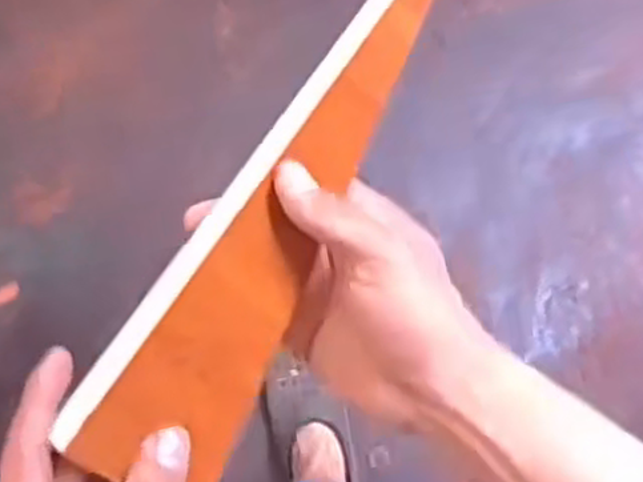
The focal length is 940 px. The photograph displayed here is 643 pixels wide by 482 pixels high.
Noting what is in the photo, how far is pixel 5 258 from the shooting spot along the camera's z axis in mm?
1580

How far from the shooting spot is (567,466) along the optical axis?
40.6 centimetres

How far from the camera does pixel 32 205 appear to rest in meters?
1.591

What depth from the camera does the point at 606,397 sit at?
4.505ft

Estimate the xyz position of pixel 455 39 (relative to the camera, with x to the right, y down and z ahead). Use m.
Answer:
(0.210, -0.314, 1.440)

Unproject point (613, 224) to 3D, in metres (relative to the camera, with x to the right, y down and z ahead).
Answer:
(0.444, -0.025, 1.416)

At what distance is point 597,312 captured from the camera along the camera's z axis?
139.5 centimetres

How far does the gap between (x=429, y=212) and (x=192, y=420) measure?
106.0 cm

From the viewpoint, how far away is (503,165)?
143.8 centimetres

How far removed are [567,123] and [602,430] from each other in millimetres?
1092

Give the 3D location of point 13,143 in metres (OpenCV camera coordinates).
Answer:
(-0.507, -0.163, 1.580)

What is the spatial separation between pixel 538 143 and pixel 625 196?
15.5 cm

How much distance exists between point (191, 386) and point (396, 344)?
9.2cm

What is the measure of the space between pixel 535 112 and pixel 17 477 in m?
1.180

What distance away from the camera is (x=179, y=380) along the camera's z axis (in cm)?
41.9

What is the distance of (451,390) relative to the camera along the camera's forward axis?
40.7 centimetres

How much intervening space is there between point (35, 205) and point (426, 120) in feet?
2.183

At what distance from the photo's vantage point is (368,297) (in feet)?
1.323
